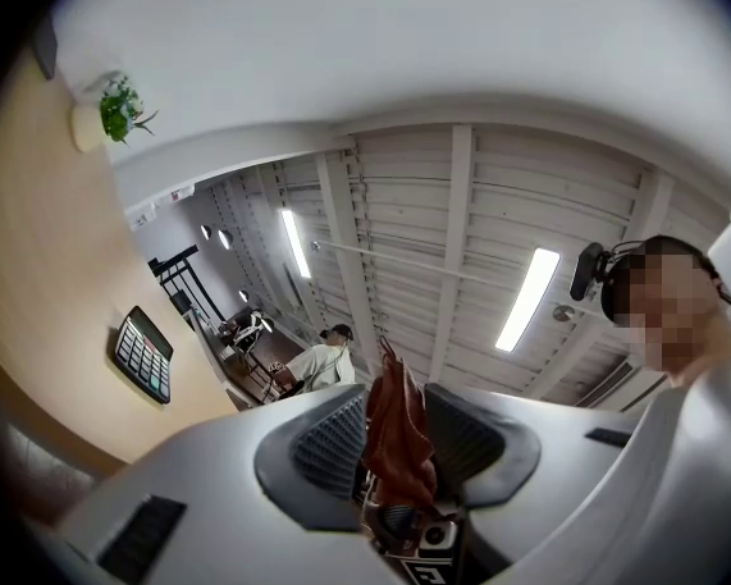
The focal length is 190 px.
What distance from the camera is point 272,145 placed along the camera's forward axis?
1.315 m

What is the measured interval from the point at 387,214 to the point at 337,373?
1956mm

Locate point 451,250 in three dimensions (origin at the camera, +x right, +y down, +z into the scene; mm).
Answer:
(857, -429, 1793)

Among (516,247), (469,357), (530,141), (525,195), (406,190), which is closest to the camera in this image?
(530,141)

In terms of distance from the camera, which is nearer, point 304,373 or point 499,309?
point 304,373

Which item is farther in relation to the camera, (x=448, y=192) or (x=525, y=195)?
(x=448, y=192)

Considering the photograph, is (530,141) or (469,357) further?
(469,357)

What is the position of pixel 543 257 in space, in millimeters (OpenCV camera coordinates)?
(1252, -245, 1021)

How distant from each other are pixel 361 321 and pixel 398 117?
10.778 feet

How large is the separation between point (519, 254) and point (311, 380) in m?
2.199

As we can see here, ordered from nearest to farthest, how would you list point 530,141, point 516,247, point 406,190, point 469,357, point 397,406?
point 397,406 → point 530,141 → point 516,247 → point 406,190 → point 469,357

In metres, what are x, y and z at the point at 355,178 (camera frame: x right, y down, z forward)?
(-0.163, -1.485, 2.308)

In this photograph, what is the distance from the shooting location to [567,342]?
161.0cm

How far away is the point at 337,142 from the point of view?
5.867ft

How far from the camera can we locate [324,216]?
308.9 cm

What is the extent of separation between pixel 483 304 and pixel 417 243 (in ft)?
3.816

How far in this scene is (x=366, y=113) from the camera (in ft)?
4.201

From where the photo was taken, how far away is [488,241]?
175.1 centimetres

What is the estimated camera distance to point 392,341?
3.986 metres

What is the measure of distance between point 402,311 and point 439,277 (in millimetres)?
1056

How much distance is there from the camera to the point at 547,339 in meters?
1.840

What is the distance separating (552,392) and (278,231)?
5.933m

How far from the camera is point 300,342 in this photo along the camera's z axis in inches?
224.43
